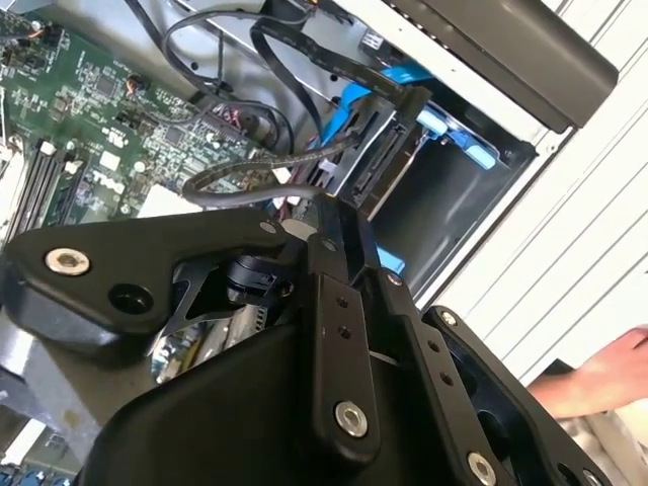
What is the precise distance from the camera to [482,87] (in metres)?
0.173

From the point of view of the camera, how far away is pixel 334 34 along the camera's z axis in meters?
0.220

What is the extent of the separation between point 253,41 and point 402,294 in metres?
0.156

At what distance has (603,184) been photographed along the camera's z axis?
366 millimetres

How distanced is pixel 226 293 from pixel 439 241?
15.7cm

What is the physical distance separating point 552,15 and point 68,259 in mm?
200

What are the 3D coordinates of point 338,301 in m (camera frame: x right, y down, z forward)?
(0.004, 0.014, 0.095)

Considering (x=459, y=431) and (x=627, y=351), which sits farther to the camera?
(x=627, y=351)

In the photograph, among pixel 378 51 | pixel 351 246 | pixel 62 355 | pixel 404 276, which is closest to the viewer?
pixel 62 355

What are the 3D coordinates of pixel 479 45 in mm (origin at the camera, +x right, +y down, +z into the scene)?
(65, -82, 165)

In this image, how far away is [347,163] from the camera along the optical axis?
224 mm

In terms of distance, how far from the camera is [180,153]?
1.069ft

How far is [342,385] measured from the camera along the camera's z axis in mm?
71

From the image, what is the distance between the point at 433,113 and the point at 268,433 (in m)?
0.164

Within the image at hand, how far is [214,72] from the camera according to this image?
0.311m

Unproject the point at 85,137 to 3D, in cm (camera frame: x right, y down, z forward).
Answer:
(-19.0, -8.3, 31.8)

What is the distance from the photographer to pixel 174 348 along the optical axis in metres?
0.399

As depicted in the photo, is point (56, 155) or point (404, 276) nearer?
point (404, 276)

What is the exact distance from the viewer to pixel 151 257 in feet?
0.267

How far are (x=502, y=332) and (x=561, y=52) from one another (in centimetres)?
33.7

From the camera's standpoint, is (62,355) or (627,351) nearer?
(62,355)

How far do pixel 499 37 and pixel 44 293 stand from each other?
181mm

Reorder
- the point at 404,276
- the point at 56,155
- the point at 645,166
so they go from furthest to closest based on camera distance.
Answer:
the point at 645,166, the point at 56,155, the point at 404,276
